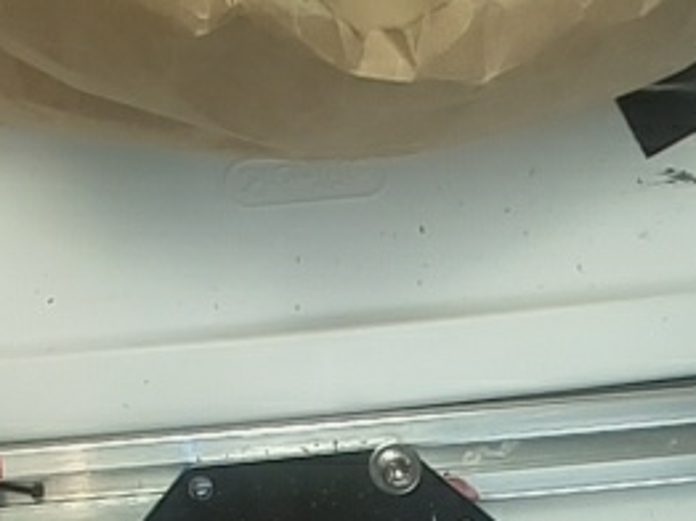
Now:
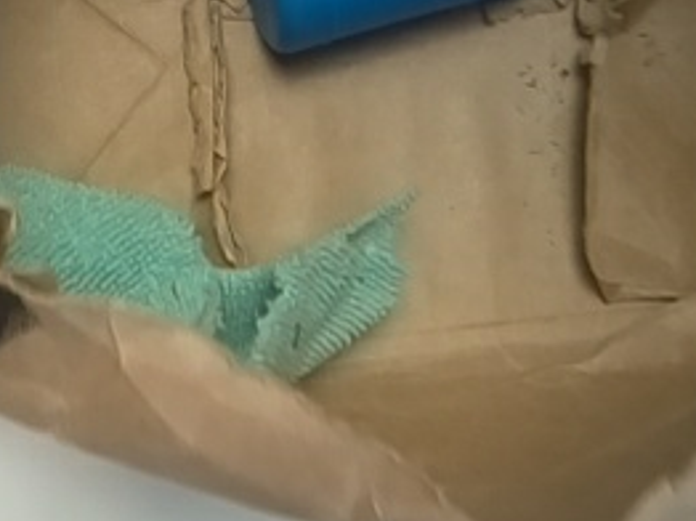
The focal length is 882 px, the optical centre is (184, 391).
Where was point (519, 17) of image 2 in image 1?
out of view
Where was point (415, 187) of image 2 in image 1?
out of view
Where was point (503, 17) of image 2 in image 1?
out of view
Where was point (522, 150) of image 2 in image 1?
out of view
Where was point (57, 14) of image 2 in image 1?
out of view
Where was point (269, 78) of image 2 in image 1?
out of view
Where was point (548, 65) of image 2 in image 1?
out of view
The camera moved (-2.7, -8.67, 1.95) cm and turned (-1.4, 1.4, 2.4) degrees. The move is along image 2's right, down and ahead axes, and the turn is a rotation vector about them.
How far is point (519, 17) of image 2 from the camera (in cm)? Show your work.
Match in image 1: out of view, so can't triangulate
Depth ~ 24.2 cm
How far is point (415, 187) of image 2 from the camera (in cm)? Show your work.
Match in image 1: out of view, so can't triangulate
Depth ~ 24.6 cm
